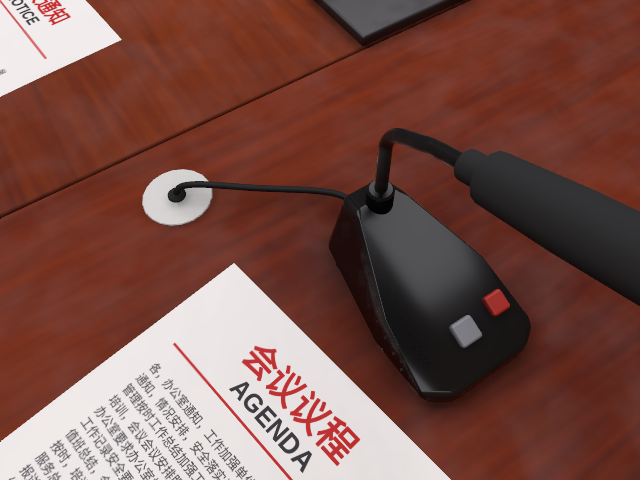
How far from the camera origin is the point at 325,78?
1.711ft

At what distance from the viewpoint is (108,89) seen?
20.45 inches

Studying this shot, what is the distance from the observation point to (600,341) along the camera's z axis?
383 millimetres

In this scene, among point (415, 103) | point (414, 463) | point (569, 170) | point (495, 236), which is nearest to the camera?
point (414, 463)

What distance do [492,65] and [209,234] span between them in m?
0.296

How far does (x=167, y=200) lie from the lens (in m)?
0.450

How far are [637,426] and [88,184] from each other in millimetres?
419

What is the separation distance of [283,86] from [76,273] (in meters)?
0.236

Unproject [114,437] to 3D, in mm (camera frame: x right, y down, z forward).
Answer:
(-125, 120, 356)

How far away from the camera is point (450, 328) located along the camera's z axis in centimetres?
36.1

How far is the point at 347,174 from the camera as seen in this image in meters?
0.462

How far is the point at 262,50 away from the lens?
54.3 centimetres

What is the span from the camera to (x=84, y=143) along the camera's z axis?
1.593ft

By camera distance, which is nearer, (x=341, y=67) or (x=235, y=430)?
(x=235, y=430)

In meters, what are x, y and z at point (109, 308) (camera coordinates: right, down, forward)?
(-0.145, 0.047, 0.403)

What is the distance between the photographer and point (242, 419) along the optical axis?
14.19 inches

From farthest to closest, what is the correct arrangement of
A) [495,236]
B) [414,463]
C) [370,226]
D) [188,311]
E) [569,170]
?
[569,170], [495,236], [188,311], [370,226], [414,463]

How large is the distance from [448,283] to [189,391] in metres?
0.177

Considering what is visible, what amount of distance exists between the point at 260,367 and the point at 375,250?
0.346ft

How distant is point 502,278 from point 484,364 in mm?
75

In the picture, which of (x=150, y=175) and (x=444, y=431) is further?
(x=150, y=175)

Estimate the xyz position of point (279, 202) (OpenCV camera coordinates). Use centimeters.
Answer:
(-3.1, -2.9, 44.9)

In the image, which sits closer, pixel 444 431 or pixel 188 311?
pixel 444 431
